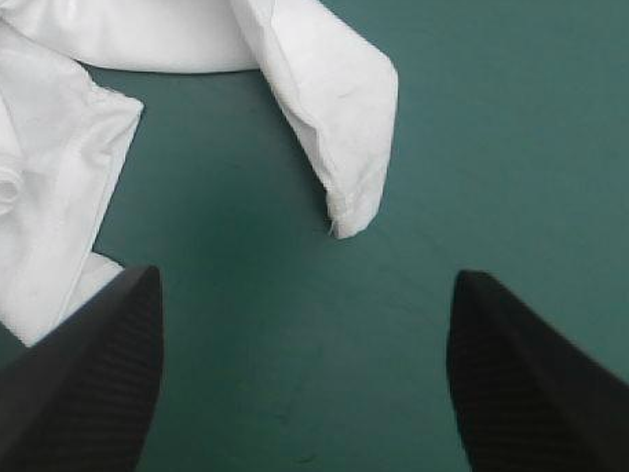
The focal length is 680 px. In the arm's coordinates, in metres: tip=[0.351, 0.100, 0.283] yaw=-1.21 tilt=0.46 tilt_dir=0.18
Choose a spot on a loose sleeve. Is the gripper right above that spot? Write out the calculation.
Loose sleeve: pixel (335, 103)
Spot straight below the gripper: (263, 242)
Error right in the picture ≈ 0.031 m
Error up in the picture ≈ 0.065 m
Picture right, in the arm's axes = (cos(yaw), sin(yaw)) = (cos(-1.21), sin(-1.21)) = (0.353, -0.936)
Picture up, in the arm's axes = (-sin(yaw), cos(yaw)) = (0.936, 0.353)
Move = error right × picture right + error up × picture up = 0.031 × (0.353, -0.936) + 0.065 × (0.936, 0.353) = (0.072, -0.006) m
New position = tip + move = (0.351, 0.100) + (0.072, -0.006) = (0.423, 0.094) m
Length of the move = √(0.072² + (-0.006)²) = 0.072 m
Lined up (within 0.02 m)? 0.072 ≥ 0.02, so no
